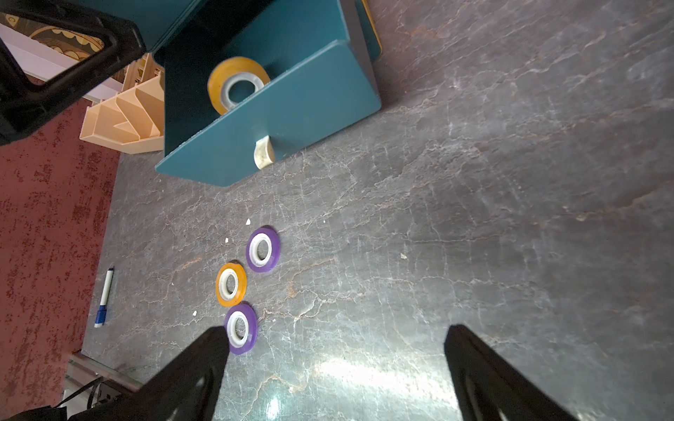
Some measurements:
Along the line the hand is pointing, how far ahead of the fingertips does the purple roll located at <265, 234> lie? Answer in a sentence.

The axial distance from the jaws to the purple roll located at <265, 234> is 19.6 cm.

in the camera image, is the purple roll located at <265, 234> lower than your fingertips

No.

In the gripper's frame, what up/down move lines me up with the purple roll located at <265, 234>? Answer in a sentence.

The up/down move of the end effector in its own frame that lines it up with the purple roll located at <265, 234> is 8.0 cm down.

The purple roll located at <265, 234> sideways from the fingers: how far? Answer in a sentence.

Relative to the jaws, the side-to-side position of the purple roll located at <265, 234> is 8.9 cm left.

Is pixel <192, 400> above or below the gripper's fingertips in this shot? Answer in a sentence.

In the shot, pixel <192, 400> is below the gripper's fingertips.

